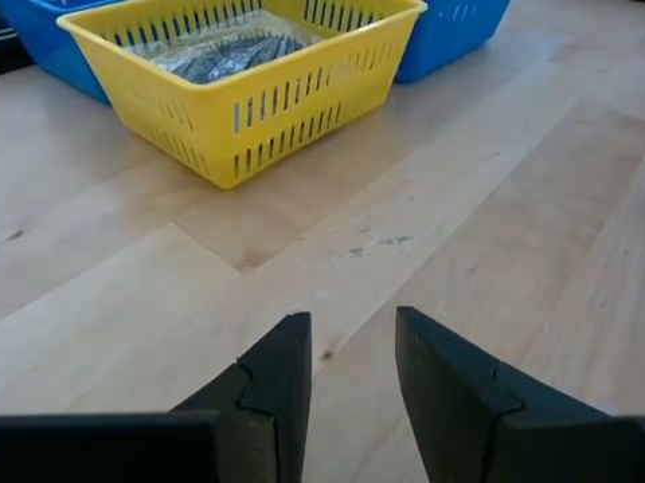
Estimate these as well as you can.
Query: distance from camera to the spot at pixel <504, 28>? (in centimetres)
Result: It's roughly 39.7 centimetres from the lens.
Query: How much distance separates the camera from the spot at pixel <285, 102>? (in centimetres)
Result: It's 20.0 centimetres away.
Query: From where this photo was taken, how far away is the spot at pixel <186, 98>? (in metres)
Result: 0.174 metres.
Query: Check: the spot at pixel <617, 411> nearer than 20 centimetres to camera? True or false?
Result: true
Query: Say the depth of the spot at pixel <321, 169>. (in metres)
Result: Approximately 0.226 metres.
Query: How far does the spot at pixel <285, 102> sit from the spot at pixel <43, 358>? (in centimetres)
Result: Somewhere around 14.1 centimetres.
